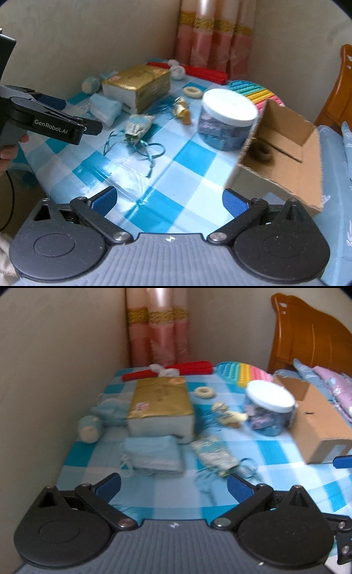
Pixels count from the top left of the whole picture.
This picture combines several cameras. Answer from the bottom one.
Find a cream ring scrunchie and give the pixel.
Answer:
[205,391]

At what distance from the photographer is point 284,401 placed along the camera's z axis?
0.792 ft

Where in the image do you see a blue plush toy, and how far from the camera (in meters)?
(105, 413), 0.277 meters

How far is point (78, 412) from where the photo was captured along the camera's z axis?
0.288 meters

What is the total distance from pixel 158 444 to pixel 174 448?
0.074 feet

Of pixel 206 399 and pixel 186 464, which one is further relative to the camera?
pixel 206 399

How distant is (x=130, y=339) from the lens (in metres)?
0.573

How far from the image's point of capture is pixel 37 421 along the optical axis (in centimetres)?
17.1

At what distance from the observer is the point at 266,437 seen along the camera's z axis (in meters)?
0.275

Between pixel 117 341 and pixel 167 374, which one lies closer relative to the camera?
pixel 167 374

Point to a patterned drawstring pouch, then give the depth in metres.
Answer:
(213, 455), 0.219 metres

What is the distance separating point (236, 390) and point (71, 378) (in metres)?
0.391

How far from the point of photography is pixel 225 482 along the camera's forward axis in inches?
8.31

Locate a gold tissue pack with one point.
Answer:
(160, 400)

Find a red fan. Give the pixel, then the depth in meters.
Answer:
[186, 368], 0.464 meters

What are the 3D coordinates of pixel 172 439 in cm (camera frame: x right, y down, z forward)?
(-0.2, 0.5, 23.1)

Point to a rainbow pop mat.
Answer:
[241, 372]

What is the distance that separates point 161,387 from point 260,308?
1178 mm

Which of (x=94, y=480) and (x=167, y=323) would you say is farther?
(x=167, y=323)

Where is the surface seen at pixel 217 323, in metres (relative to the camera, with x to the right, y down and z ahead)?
(0.300, -0.788, 0.931)

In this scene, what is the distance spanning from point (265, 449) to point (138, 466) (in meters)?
0.208

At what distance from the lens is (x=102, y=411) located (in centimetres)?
27.7

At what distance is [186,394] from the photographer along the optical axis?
26.0 centimetres
